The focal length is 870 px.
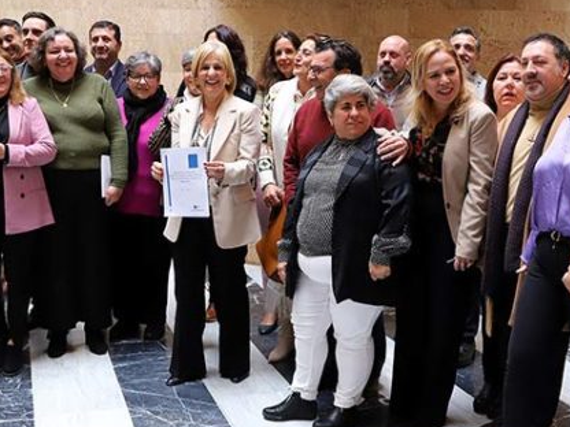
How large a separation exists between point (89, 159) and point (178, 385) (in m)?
1.30

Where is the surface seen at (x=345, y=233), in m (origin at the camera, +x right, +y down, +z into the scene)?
(0.25, 0.08, 3.52)

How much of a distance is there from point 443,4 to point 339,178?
4437mm

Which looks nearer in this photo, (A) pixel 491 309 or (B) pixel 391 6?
(A) pixel 491 309

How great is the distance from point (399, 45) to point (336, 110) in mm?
886

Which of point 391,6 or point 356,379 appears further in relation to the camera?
point 391,6

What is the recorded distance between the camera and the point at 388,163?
3.52m

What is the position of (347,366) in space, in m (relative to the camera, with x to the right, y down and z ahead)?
(0.27, 0.66, 3.72)

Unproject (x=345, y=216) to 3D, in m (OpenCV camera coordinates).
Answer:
(0.25, 0.01, 3.52)

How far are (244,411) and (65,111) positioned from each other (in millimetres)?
1849

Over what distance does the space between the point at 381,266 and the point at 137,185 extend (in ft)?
6.17

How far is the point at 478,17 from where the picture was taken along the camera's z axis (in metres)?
7.38

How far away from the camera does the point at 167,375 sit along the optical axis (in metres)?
4.48

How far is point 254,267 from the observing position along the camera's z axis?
697cm

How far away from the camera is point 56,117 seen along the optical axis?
461 cm

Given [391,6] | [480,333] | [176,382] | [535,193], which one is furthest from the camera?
[391,6]

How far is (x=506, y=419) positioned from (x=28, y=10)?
653 centimetres

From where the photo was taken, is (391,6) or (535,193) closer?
(535,193)

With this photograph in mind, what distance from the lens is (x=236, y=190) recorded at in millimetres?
4235

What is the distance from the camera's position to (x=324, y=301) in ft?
12.3

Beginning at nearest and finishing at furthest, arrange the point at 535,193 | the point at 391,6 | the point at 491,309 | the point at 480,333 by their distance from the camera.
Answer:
1. the point at 535,193
2. the point at 491,309
3. the point at 480,333
4. the point at 391,6

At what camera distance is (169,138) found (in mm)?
4676

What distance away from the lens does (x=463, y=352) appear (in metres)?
4.69
